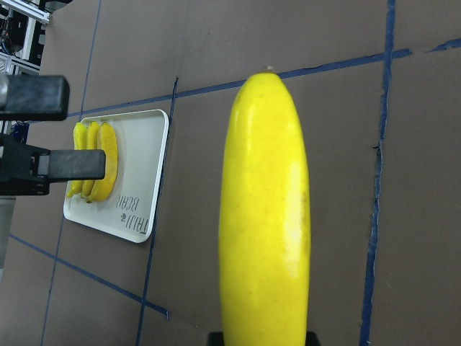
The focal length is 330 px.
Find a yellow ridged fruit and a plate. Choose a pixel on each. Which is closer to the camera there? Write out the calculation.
Yellow ridged fruit: at (264, 220), depth ≈ 11.9 cm
Plate: at (125, 215), depth ≈ 70.2 cm
Compare the depths: 11.9 < 70.2
Answer: yellow ridged fruit
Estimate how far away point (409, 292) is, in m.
0.344
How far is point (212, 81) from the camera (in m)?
0.595
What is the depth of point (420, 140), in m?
0.360
